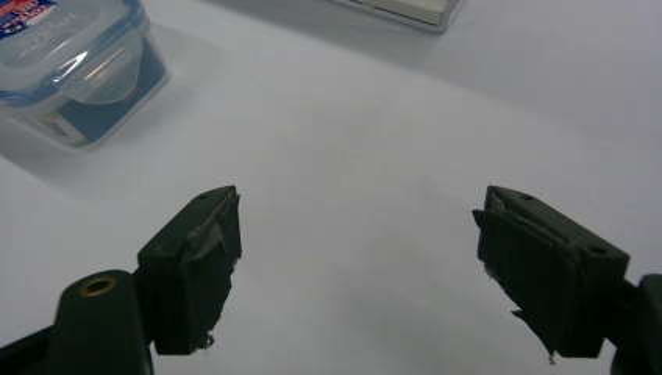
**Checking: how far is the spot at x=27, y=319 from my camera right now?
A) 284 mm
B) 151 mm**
B

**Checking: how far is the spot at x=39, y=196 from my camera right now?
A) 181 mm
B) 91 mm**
A

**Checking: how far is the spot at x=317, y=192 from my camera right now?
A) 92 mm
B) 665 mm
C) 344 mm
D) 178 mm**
D

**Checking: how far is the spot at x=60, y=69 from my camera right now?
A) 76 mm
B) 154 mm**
B

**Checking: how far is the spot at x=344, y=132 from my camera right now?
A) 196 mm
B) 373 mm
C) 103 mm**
A

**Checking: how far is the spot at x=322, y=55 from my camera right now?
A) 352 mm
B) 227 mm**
B

